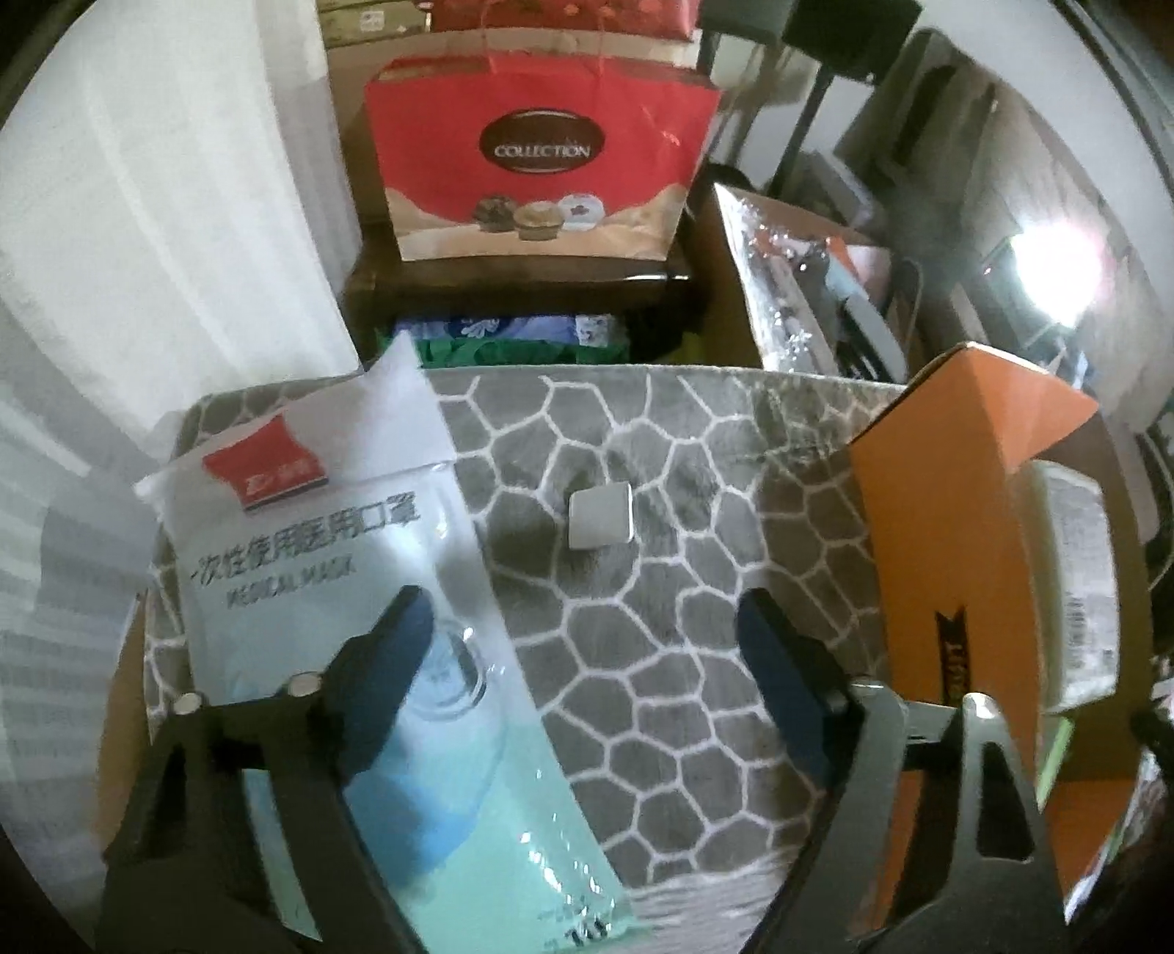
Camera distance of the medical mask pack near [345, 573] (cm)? 14.1 centimeters.
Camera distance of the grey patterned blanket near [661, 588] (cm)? 17.6 centimeters.
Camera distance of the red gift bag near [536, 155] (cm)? 36.2 centimeters.
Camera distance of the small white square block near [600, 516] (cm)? 17.5 centimeters.
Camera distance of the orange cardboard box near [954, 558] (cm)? 13.4 centimeters.
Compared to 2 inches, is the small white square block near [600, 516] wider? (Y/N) N.
